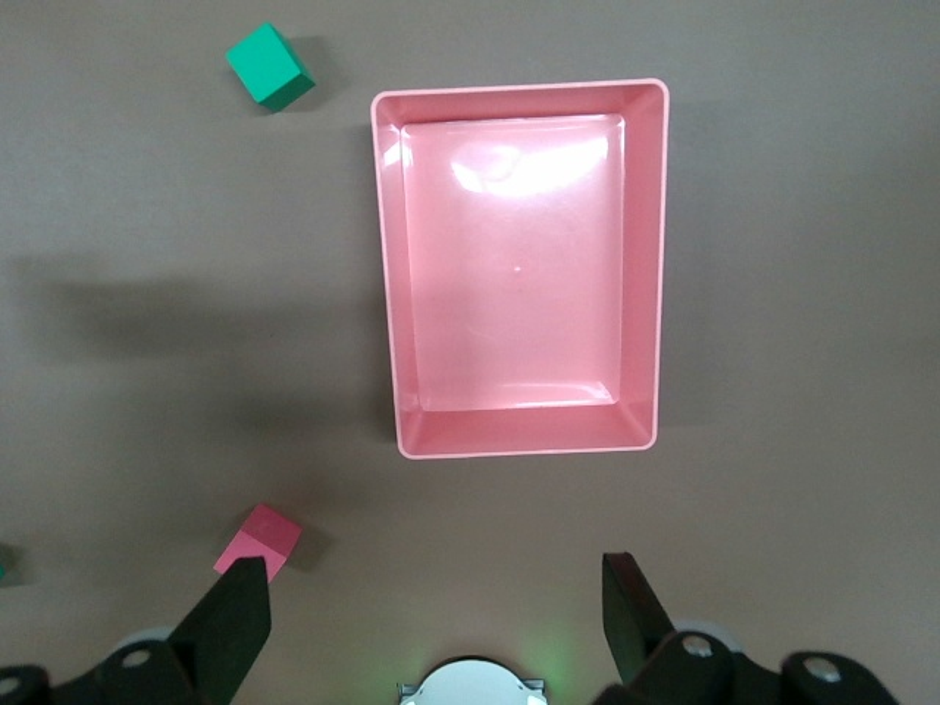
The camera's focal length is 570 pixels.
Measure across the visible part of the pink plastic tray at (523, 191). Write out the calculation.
True size ≈ 24.3 cm
Opposite edges: (385, 276), (660, 263)
Size in the image = √((660 - 385)² + (276 - 263)²) = 275 px
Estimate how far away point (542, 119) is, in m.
0.545
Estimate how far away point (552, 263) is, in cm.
58.2
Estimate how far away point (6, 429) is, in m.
0.640
